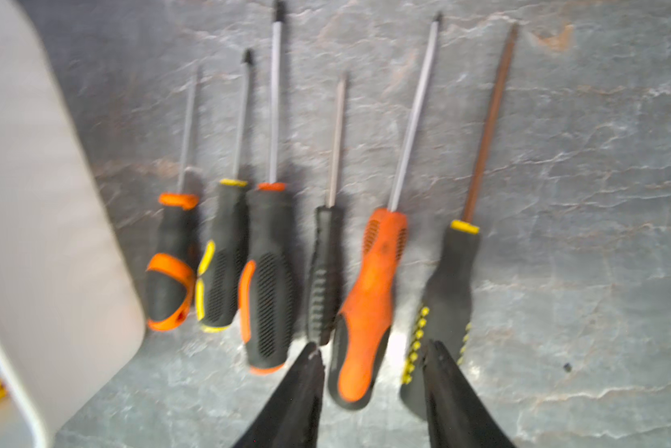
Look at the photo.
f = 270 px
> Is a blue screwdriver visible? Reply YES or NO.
NO
